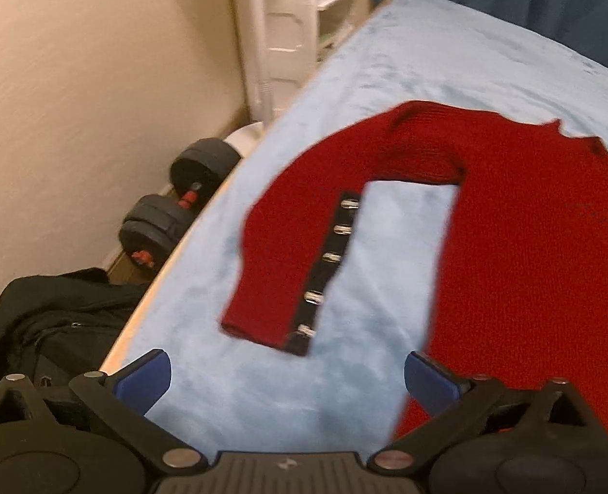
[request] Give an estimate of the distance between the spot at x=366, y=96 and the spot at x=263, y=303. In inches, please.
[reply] Between the spot at x=366, y=96 and the spot at x=263, y=303, the distance is 15.0 in.
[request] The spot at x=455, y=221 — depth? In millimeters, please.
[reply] In camera coordinates, the spot at x=455, y=221 has a depth of 346 mm.
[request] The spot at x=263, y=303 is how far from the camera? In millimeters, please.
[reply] The z-distance from the camera to the spot at x=263, y=303 is 288 mm.
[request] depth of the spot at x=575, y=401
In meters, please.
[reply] The camera sees the spot at x=575, y=401 at a depth of 0.069 m.
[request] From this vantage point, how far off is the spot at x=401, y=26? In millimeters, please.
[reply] The depth of the spot at x=401, y=26 is 779 mm.
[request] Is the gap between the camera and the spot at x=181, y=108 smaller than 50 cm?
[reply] no
